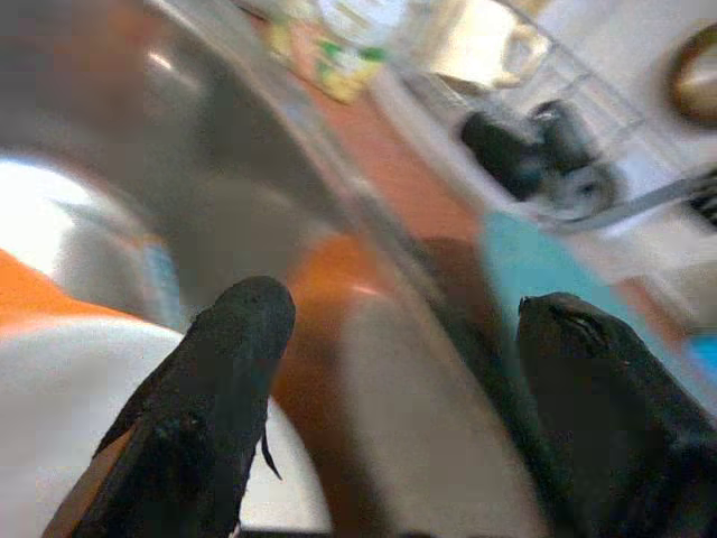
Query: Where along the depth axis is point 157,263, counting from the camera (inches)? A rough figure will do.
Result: 11
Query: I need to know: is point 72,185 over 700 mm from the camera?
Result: No.
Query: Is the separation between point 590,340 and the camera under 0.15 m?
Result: Yes.
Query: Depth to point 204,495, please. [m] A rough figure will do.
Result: 0.06
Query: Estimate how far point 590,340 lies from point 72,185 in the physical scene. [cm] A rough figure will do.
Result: 30
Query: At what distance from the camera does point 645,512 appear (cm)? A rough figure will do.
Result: 6
